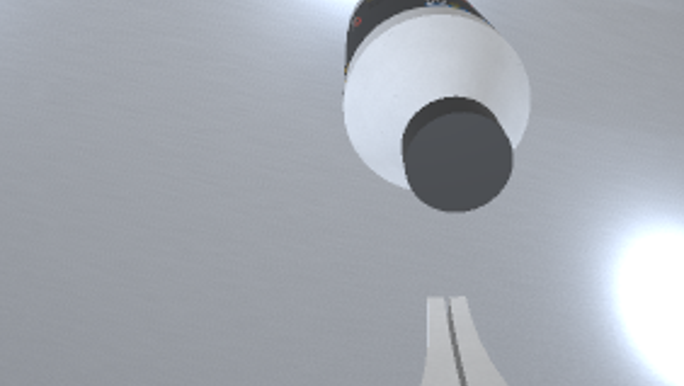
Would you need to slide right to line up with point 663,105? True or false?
True

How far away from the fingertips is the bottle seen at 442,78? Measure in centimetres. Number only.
8.2

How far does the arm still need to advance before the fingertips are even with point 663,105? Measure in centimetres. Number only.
21.2

